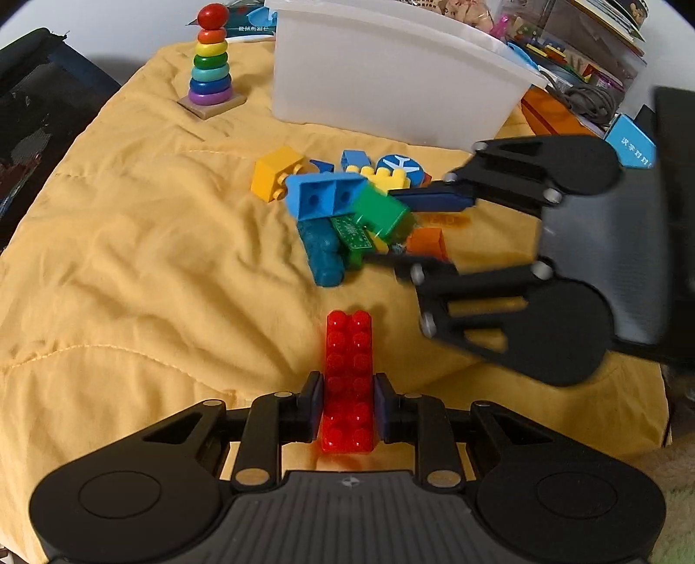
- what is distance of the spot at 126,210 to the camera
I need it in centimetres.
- ~18.3 cm.
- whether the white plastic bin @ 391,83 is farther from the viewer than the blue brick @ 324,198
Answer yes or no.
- Yes.
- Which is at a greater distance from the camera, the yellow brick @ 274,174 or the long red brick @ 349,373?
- The yellow brick.
